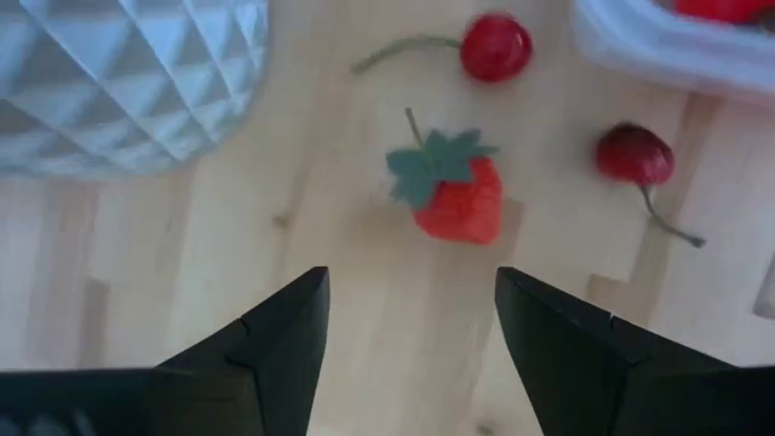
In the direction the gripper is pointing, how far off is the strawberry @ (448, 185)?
roughly 1.4 inches

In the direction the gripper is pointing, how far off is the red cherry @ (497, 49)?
roughly 1.7 inches

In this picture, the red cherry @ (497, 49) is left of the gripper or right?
right

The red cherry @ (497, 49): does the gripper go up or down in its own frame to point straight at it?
up

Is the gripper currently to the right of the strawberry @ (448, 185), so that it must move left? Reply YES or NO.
NO

